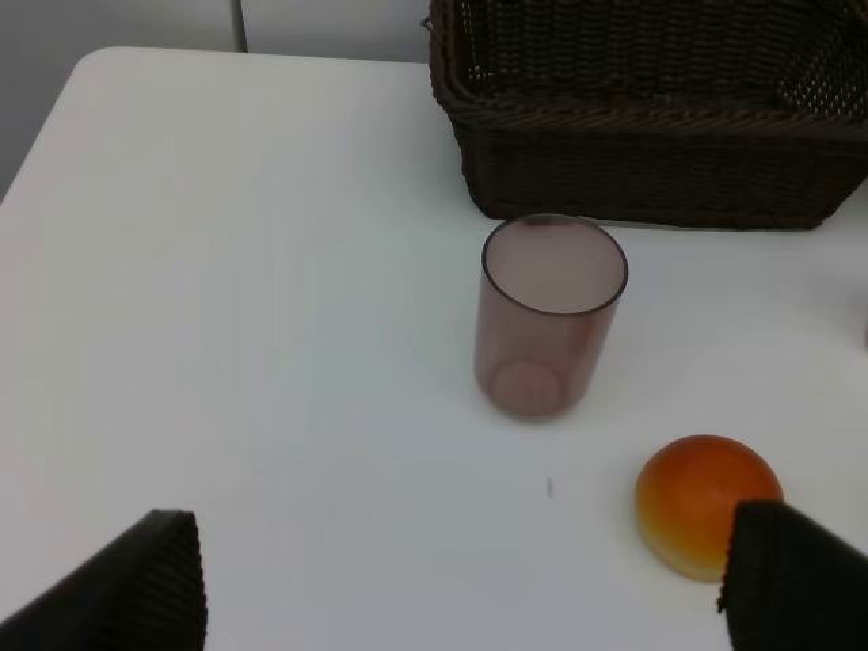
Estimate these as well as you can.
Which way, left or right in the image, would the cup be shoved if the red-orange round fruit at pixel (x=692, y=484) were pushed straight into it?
Left
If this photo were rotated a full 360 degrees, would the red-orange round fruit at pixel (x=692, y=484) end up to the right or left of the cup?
Right
